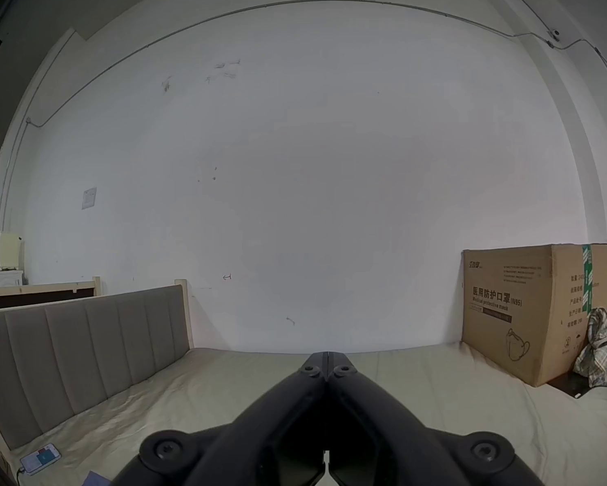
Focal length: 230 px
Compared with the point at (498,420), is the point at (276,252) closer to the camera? no
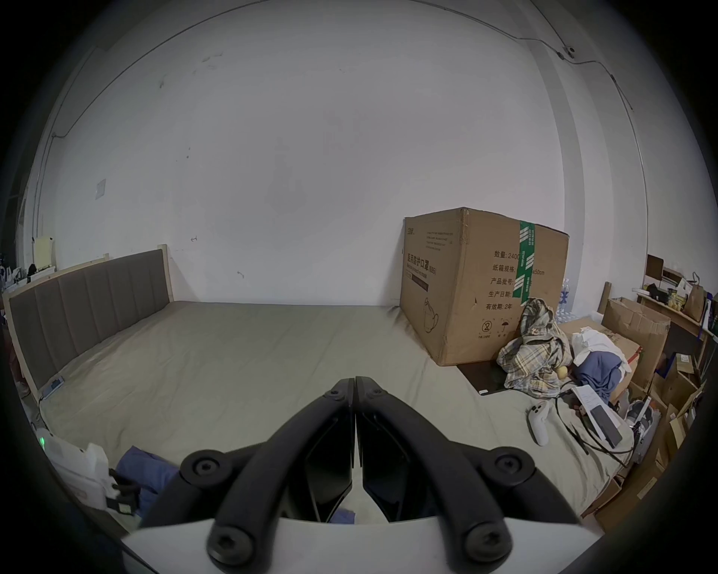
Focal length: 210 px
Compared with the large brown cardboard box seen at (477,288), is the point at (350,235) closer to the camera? no
